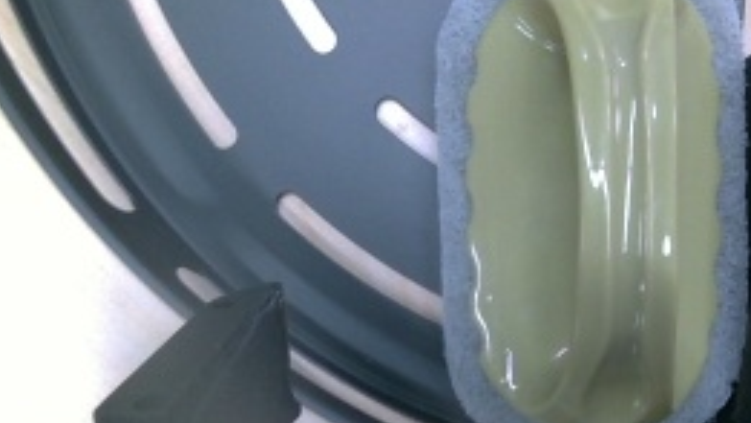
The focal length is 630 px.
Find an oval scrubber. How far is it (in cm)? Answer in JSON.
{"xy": [588, 99], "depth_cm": 13.5}
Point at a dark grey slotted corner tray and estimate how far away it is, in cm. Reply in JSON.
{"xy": [315, 148], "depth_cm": 18.4}
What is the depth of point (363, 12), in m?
0.180
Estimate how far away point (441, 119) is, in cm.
16.1
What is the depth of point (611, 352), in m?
0.134
